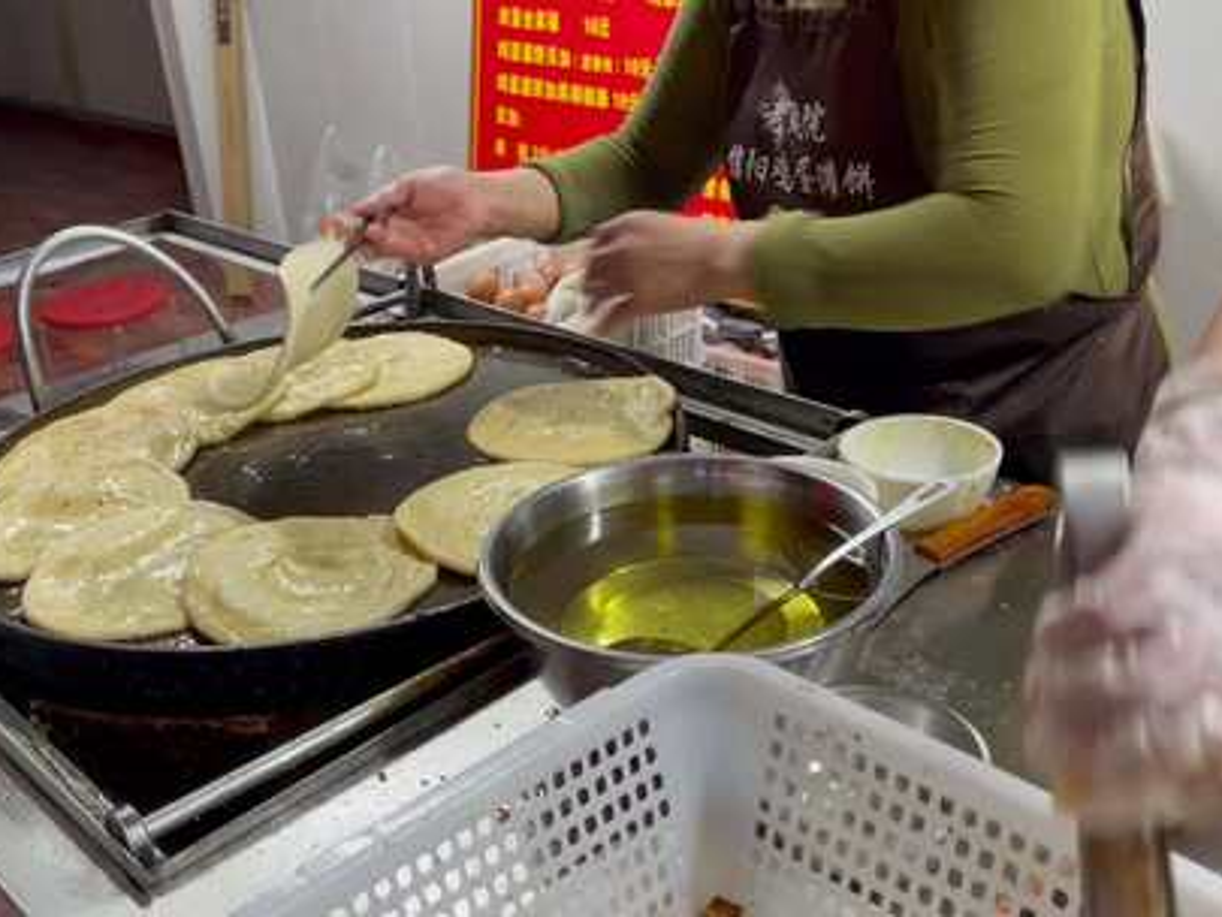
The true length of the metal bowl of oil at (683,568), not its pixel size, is 0.3m.
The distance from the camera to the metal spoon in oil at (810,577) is 1.2m.
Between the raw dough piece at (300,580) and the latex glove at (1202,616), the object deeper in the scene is the raw dough piece.
